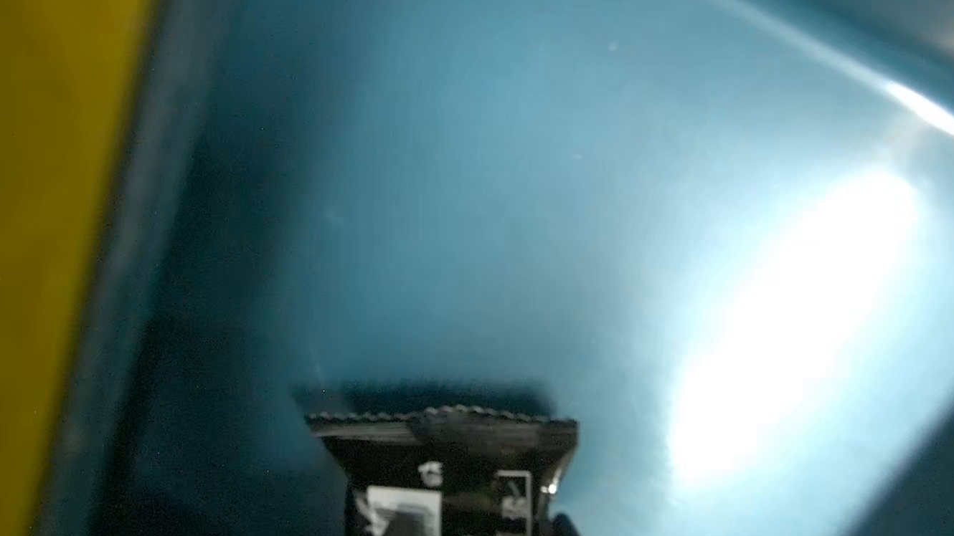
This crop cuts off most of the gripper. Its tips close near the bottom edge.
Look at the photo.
**Question:** How far off are the gripper fingertips from the dark packet at <464, 467>? I need it in metres.
**Answer:** 0.014 m.

